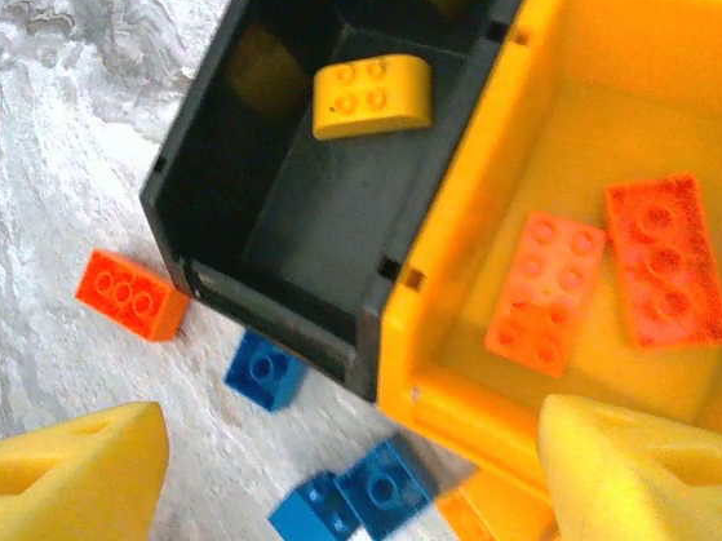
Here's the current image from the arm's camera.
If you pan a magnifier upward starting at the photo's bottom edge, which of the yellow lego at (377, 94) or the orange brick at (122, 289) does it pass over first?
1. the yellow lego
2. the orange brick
2
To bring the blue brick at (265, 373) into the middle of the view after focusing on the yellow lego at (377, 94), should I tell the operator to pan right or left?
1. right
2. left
2
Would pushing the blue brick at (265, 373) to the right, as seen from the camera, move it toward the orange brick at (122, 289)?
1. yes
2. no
2
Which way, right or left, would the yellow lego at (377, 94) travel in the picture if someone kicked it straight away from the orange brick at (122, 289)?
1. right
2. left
1
